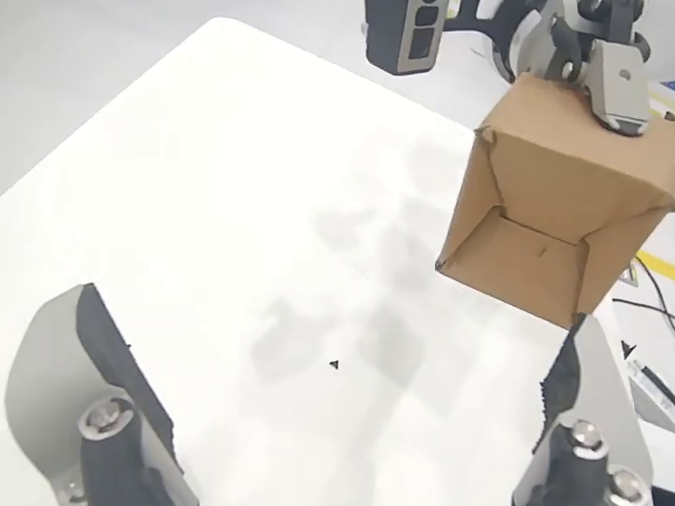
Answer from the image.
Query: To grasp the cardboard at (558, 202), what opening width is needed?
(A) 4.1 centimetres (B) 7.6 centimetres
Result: B
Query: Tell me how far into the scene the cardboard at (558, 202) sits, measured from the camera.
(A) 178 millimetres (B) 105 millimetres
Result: A
